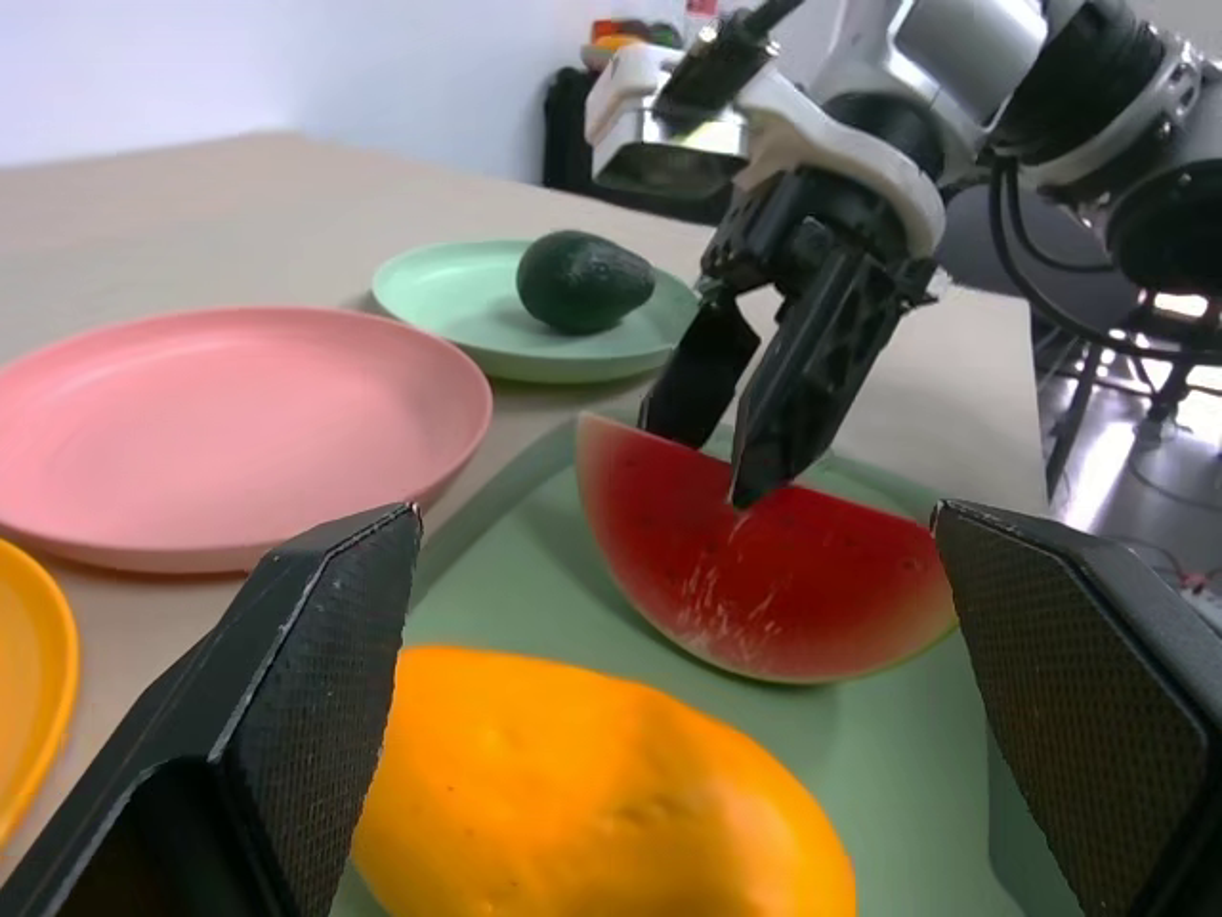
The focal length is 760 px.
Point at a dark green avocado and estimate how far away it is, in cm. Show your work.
Position in the image: (579, 281)
Edges: (524, 256), (632, 310)
Span in pixels = √((632 − 524)² + (310 − 256)²) = 121 px
True span ≈ 6.4 cm
Distance from the camera = focal length × true span ÷ span in pixels = 760 × 6.4 ÷ 121 = 40.2 cm
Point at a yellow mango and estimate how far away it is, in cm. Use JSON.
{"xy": [545, 788], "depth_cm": 13.2}
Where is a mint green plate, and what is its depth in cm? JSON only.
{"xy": [451, 291], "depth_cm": 46.4}
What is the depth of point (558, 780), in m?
0.133
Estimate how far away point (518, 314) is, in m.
0.444
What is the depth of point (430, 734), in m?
0.138
